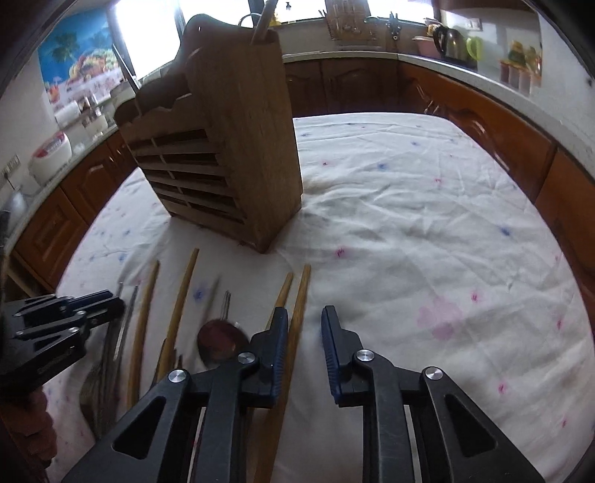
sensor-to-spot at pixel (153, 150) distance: 13 cm.
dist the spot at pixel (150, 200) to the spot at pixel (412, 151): 34 cm.
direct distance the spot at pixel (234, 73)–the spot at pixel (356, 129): 24 cm.
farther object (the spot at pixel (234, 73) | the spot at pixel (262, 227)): The spot at pixel (262, 227).
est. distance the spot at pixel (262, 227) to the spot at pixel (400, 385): 13 cm.
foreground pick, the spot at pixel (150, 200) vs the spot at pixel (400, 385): The spot at pixel (400, 385).
